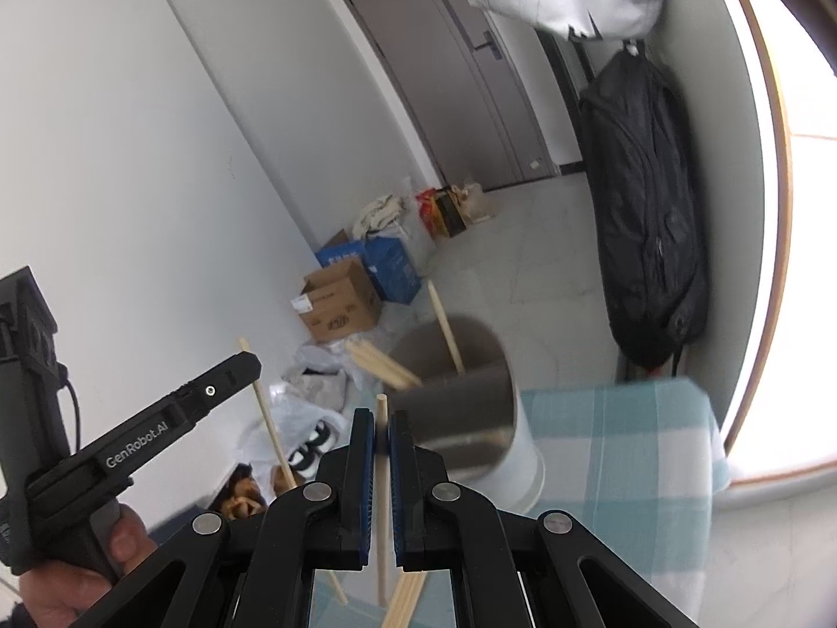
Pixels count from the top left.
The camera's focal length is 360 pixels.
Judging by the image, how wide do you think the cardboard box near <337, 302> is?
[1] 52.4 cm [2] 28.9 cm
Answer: 2
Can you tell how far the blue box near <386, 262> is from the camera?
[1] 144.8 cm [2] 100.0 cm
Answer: 1
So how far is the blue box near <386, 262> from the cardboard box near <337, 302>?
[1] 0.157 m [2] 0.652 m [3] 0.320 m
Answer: 3
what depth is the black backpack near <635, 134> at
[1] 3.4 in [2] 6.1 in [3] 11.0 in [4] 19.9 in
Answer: 3
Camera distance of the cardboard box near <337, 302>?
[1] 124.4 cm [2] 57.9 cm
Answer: 1
